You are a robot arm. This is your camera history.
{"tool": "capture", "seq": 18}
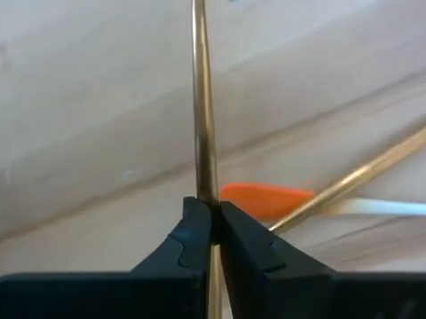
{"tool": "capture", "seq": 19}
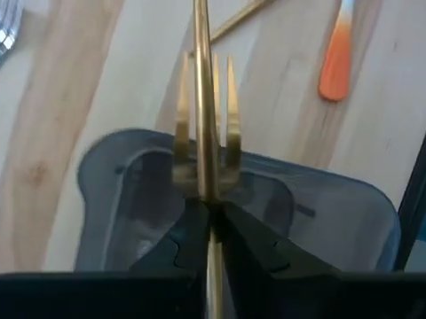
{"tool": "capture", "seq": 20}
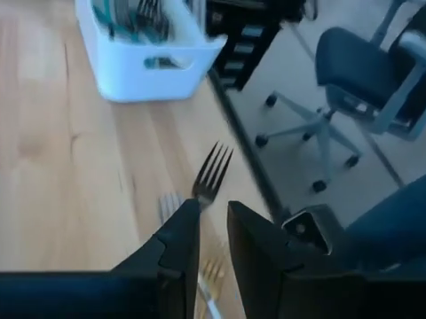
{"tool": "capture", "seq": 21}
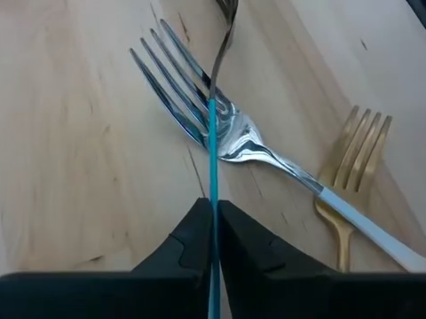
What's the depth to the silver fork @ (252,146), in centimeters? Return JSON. {"answer_cm": 11.8}
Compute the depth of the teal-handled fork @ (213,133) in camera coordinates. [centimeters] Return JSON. {"answer_cm": 11.6}
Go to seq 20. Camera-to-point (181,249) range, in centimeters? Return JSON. {"answer_cm": 6.7}
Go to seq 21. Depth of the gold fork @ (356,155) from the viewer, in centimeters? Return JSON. {"answer_cm": 12.8}
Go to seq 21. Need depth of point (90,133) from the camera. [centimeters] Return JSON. {"answer_cm": 11.1}
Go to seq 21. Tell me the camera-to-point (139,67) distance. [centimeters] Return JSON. {"answer_cm": 12.2}
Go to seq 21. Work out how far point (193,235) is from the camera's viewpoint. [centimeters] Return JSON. {"answer_cm": 7.5}
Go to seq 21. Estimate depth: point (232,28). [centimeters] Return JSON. {"answer_cm": 13.7}
